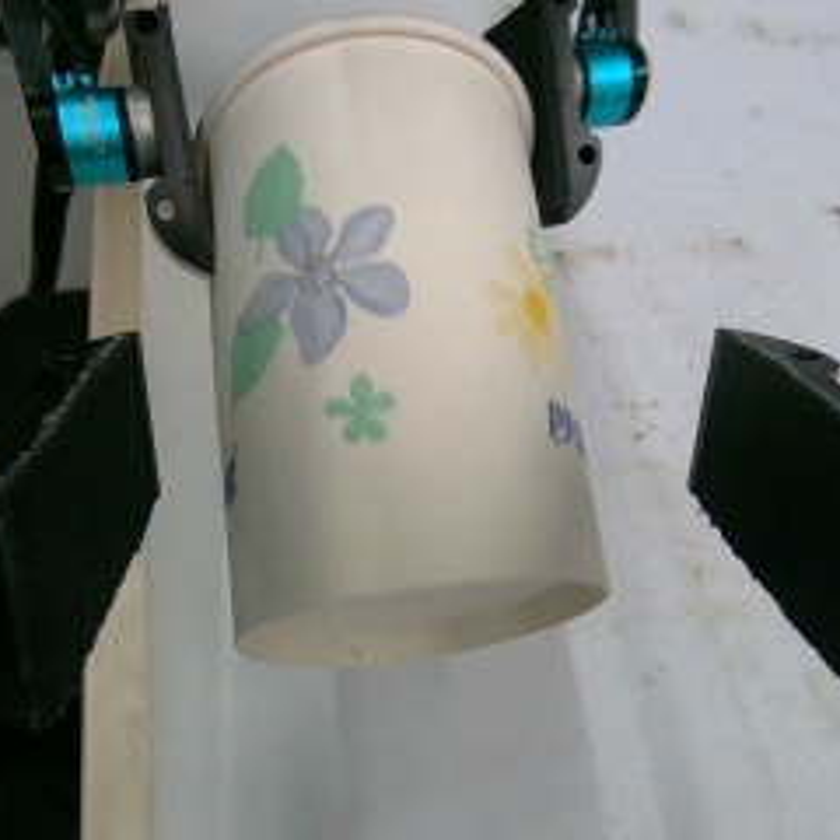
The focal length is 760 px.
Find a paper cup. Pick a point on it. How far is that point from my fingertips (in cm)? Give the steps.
Where the fingertips would meet: pixel (423, 463), depth: about 11.2 cm
Paper cup: pixel (411, 512), depth: about 8.2 cm
Ahead = object depth - fingertip depth = 8.2 - 11.2 = -3.0 cm
Right of the fingertips: about -0.4 cm
Down from the fingertips: about 0.3 cm
Distance = sqrt(ahead^2 + right^2 + down^2) = sqrt((-3.0)^2 + (-0.4)^2 + 0.3^2) = 3.0 cm
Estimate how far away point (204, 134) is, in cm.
12.5
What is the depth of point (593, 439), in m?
0.22
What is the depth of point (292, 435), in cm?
8.8
